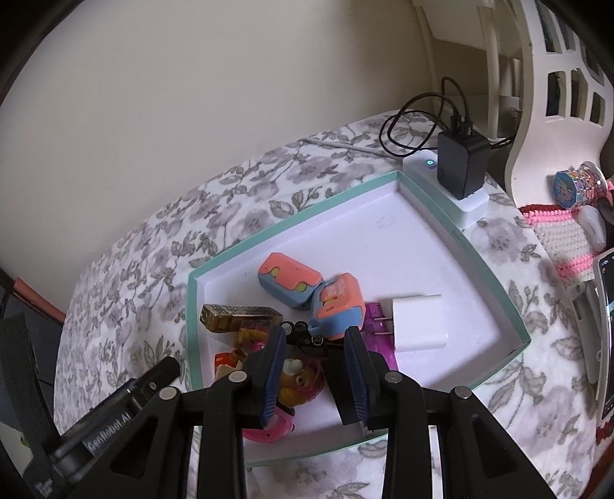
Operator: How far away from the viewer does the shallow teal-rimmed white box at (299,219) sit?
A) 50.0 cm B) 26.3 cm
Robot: B) 26.3 cm
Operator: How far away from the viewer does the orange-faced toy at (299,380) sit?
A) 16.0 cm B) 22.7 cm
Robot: A) 16.0 cm
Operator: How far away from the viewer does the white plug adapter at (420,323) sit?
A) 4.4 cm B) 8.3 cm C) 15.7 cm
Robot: C) 15.7 cm
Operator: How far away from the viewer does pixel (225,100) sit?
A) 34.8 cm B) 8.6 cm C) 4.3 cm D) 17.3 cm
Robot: A) 34.8 cm
